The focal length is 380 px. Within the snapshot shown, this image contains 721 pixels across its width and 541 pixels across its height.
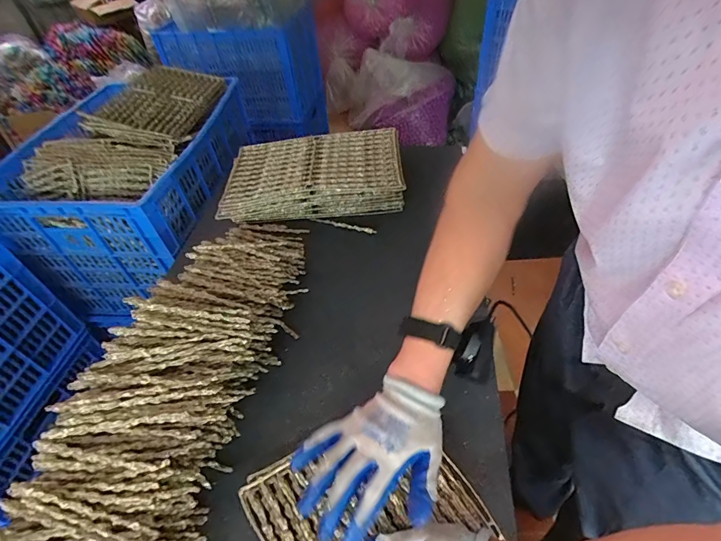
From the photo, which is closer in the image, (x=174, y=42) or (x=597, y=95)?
(x=597, y=95)

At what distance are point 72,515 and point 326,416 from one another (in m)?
0.29

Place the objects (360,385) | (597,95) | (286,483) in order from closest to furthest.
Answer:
(597,95) < (286,483) < (360,385)

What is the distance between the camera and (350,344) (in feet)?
2.01

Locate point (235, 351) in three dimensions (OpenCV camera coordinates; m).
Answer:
(-0.168, 0.108, 0.511)

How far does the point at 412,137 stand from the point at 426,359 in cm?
186.2

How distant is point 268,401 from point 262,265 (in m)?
0.22

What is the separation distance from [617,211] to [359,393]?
16.49 inches

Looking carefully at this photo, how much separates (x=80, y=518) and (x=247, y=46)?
1615 millimetres

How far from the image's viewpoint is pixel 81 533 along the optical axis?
1.184 ft

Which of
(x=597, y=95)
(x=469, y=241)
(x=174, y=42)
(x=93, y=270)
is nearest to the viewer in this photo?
(x=597, y=95)

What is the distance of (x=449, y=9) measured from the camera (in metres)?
2.39

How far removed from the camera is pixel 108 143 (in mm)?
889

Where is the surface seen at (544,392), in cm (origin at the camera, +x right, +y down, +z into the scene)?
(31.9, 21.2, 65.9)

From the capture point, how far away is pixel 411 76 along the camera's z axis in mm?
2079

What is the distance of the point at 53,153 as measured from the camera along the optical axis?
886mm

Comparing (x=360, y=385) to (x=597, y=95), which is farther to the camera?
(x=360, y=385)

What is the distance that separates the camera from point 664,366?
277 mm

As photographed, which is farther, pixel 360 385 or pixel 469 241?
pixel 360 385

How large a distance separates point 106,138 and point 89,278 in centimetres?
35.8

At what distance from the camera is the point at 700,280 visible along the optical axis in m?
0.23

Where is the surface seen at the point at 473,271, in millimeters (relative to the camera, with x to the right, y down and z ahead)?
(123, 1, 416)

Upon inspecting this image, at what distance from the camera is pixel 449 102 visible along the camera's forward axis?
2.22m
